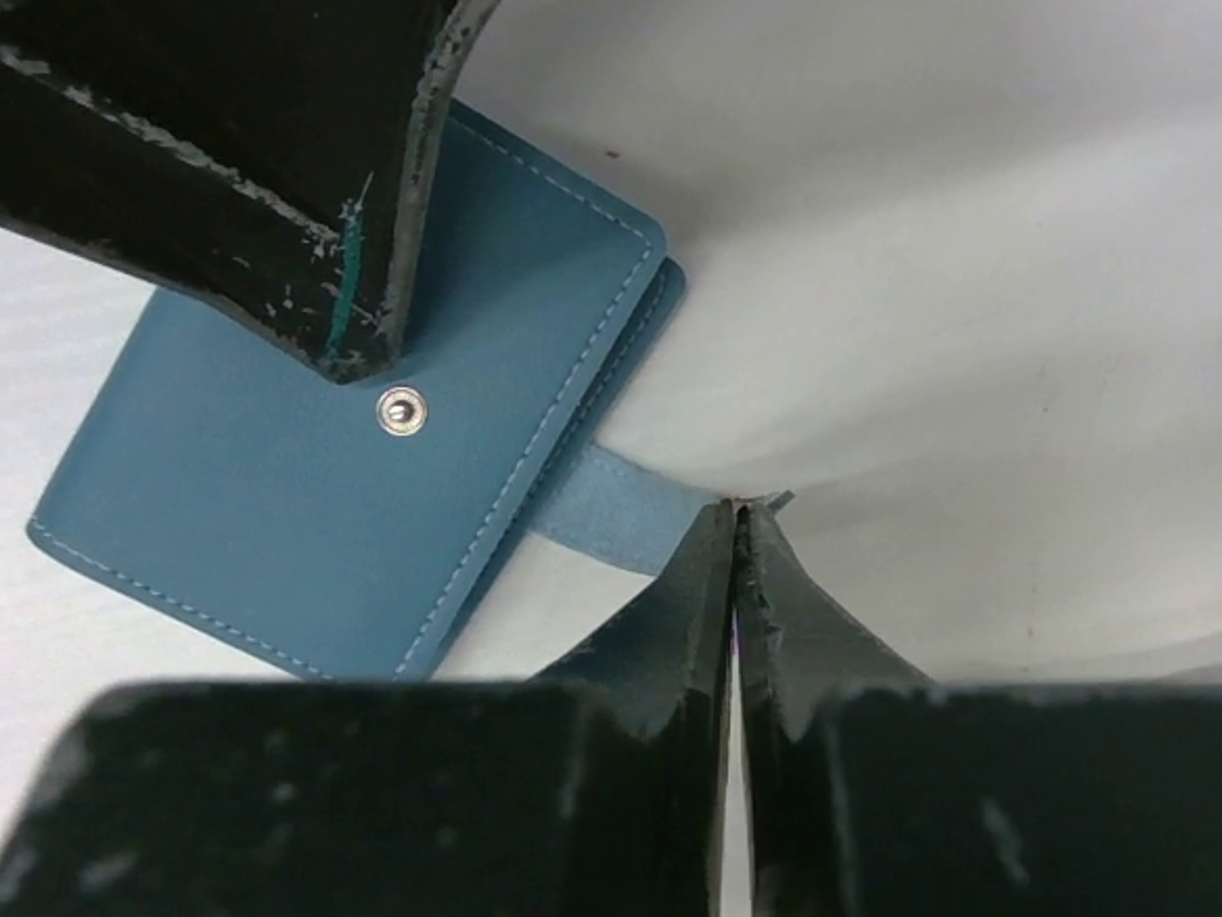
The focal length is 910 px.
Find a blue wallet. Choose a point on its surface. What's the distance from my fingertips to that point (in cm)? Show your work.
Where the fingertips would meet: at (732, 520), depth ~ 15.0 cm
Blue wallet: at (312, 530), depth ~ 16.0 cm
Forward = object depth - fingertip depth = 16.0 - 15.0 = 1.0 cm
Right of the fingertips ~ -7.5 cm
Down from the fingertips ~ 0.3 cm
Distance = sqrt(forward**2 + right**2 + down**2) = sqrt(1.0**2 + (-7.5)**2 + 0.3**2) = 7.6 cm
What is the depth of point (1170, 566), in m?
0.206
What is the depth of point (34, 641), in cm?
17.9
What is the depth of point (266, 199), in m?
0.113
